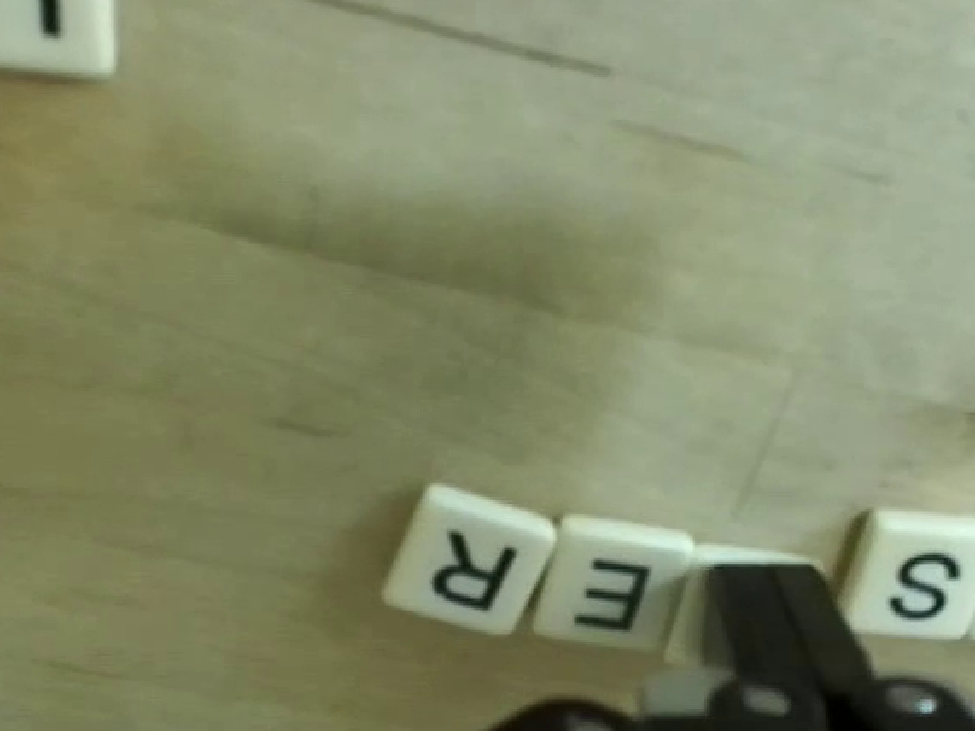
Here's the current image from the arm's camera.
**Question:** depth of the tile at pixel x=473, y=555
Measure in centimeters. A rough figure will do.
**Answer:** 17 cm.

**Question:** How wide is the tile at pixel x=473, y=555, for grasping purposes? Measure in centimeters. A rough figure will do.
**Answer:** 2 cm.

